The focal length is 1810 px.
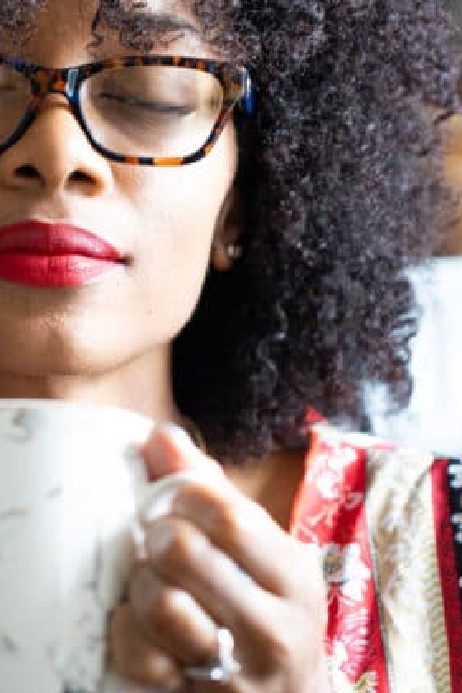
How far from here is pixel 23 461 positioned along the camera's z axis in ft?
1.91

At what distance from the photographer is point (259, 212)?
3.13 feet

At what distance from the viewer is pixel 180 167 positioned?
2.78 ft

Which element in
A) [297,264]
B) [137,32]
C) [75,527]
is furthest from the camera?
[297,264]

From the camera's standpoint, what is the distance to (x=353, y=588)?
3.10ft

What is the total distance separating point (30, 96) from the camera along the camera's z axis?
2.69ft

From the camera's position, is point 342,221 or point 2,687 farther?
point 342,221

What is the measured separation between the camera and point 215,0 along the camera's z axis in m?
0.86

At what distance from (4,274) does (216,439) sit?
0.23 m

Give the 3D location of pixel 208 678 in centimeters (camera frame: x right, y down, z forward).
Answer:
(-1, 11, 61)

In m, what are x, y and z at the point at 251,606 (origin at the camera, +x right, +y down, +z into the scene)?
(0.01, 0.09, 0.61)

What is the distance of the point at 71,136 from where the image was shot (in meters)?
0.81

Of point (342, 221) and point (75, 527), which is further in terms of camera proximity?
point (342, 221)

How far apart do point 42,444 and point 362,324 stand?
1.53 ft

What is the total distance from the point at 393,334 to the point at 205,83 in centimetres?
26

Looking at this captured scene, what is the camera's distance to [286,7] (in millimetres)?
899

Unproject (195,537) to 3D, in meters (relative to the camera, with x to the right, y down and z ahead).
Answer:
(-0.01, 0.06, 0.60)

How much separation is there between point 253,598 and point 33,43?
12.8 inches

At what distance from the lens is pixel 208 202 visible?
87 centimetres

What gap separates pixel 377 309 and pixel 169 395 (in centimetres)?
13

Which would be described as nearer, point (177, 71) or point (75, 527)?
point (75, 527)

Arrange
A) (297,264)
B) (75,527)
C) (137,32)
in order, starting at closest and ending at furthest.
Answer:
(75,527)
(137,32)
(297,264)

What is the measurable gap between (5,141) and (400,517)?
1.01 feet
